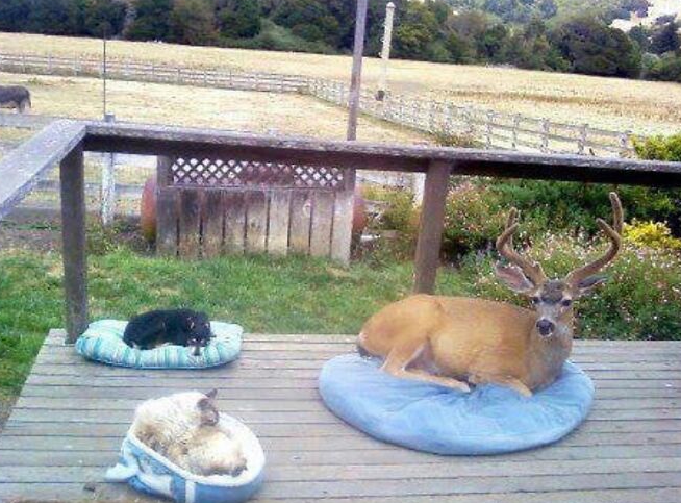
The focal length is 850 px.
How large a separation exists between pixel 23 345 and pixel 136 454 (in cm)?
318

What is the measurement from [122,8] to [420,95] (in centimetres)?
1444

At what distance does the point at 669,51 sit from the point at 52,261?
34.4 metres

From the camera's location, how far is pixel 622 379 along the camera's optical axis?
415cm

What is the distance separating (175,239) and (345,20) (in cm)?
3788

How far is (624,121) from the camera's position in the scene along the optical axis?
29.2 meters

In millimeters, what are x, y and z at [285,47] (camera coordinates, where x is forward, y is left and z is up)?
(46521, 2988, 11151)

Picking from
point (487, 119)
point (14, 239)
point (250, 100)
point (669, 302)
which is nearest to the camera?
point (669, 302)

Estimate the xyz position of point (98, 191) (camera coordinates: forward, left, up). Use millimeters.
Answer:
(10382, 2958, 738)

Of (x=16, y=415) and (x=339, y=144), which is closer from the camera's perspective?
(x=16, y=415)

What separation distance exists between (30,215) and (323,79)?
28.5 meters

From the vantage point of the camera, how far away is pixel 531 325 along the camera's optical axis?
3.80m

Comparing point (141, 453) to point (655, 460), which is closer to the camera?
point (141, 453)

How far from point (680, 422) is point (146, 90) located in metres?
32.2

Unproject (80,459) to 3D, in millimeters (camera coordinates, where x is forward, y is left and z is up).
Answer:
(3005, 919, -737)

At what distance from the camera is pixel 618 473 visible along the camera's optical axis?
3211 mm

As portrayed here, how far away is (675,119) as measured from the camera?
2943cm

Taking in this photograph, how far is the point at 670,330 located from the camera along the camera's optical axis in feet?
22.1

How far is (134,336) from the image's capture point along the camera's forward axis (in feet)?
12.9

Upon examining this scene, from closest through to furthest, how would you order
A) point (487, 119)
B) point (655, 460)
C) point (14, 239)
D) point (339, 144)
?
point (655, 460), point (339, 144), point (14, 239), point (487, 119)

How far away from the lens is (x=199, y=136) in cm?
385

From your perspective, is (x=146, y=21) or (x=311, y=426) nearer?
(x=311, y=426)

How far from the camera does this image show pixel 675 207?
9180mm
